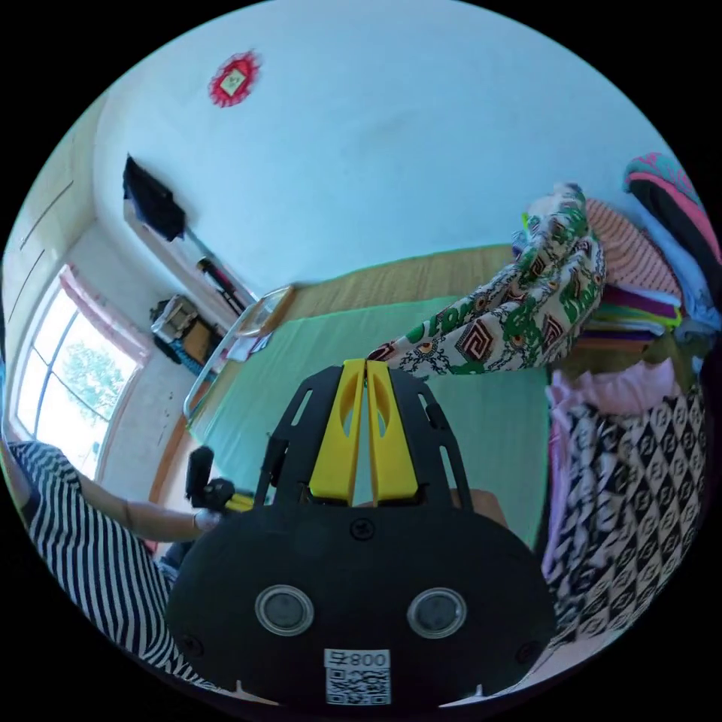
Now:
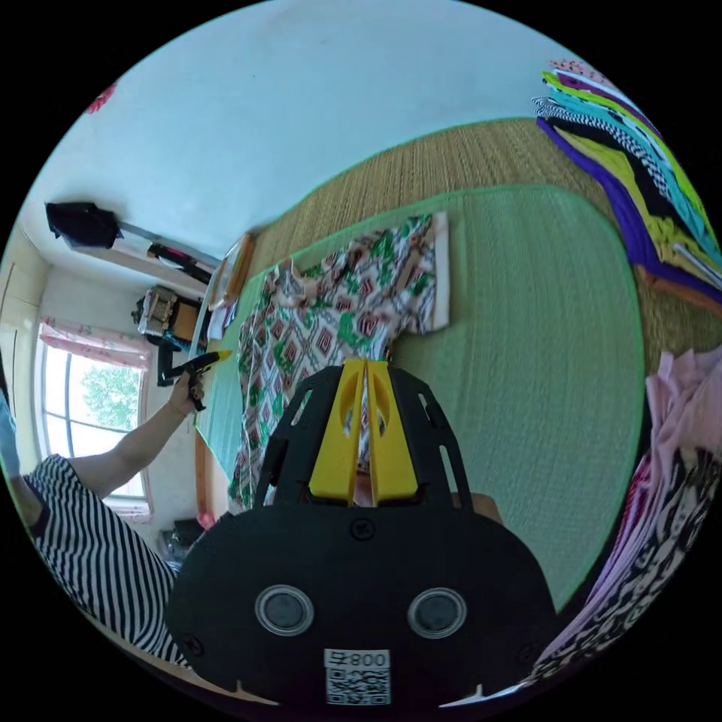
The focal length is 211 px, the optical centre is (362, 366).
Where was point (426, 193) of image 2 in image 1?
[433, 295]
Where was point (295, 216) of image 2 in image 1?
[336, 285]
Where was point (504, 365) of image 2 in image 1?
[457, 390]
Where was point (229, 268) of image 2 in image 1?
[268, 307]
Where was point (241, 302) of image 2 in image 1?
[275, 337]
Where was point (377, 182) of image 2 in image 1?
[401, 280]
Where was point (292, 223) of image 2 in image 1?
[334, 290]
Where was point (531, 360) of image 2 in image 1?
[472, 388]
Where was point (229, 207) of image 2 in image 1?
[284, 260]
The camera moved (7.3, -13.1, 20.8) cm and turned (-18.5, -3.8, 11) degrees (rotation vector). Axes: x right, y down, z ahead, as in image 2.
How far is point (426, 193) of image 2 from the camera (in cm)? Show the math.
In image 1: (433, 295)
Lens distortion: too large to triangulate
Estimated depth: about 31.4 cm
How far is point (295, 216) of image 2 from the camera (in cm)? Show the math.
In image 1: (336, 285)
Lens distortion: too large to triangulate
Estimated depth: about 64.2 cm
